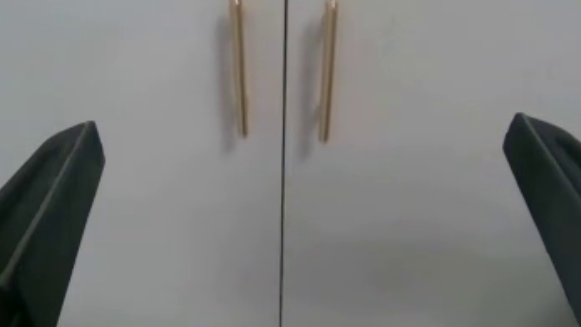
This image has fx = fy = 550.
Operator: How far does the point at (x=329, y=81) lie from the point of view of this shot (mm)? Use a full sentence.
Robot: The point at (x=329, y=81) lies at roughly 482 millimeters from the camera.
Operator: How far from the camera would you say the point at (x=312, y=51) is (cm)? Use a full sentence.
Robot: Seen from the camera, the point at (x=312, y=51) lies at a depth of 49.8 centimeters.
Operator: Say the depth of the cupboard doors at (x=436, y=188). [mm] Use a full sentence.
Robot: The camera sees the cupboard doors at (x=436, y=188) at a depth of 602 millimeters.
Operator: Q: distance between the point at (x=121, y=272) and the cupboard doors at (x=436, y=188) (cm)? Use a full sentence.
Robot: Measured point to point, the point at (x=121, y=272) and the cupboard doors at (x=436, y=188) are 42.4 centimeters apart.
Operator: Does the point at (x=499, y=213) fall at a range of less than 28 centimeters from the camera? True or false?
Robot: false
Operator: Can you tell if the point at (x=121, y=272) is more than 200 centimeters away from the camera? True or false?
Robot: false
